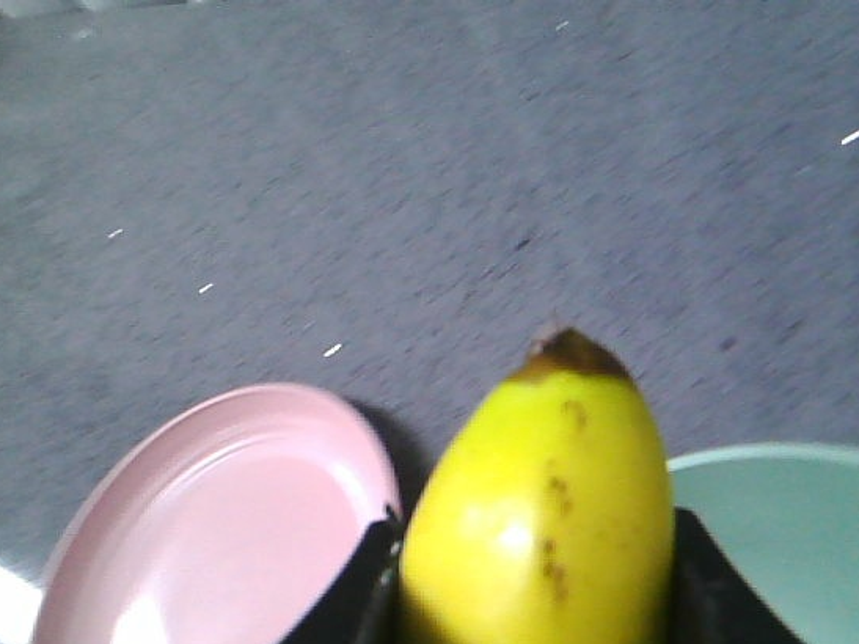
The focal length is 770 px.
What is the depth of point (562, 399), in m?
0.10
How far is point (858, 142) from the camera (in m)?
0.37
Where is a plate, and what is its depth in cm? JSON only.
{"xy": [201, 550], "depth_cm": 39.3}
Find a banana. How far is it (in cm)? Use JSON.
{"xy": [540, 542], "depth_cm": 8.6}
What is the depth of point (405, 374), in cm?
40.4
